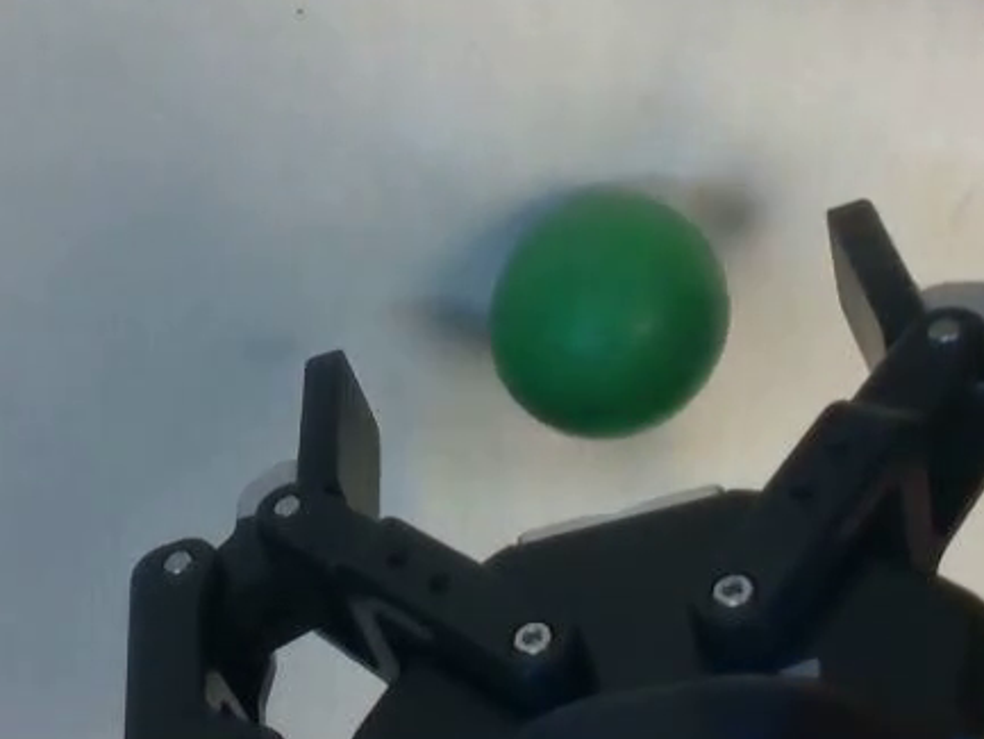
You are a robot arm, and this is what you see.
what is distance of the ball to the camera 23.3 cm.
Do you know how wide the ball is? 4.1 cm.
